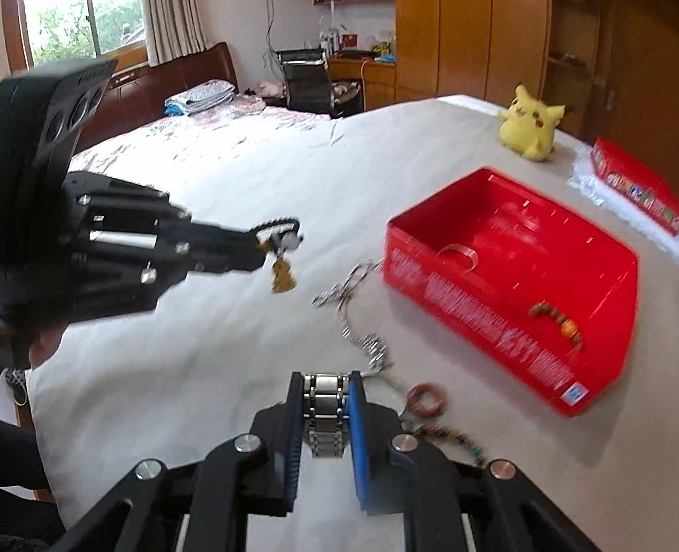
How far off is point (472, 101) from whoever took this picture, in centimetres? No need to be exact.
roughly 98 centimetres
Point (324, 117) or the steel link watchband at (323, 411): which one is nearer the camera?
the steel link watchband at (323, 411)
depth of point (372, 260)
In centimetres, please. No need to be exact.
roughly 35 centimetres
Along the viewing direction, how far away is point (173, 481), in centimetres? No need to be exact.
roughly 6 centimetres
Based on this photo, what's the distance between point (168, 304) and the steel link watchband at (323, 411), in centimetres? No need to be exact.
roughly 28 centimetres
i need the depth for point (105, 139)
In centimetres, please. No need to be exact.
roughly 173 centimetres
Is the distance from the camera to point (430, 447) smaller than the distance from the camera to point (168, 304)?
yep
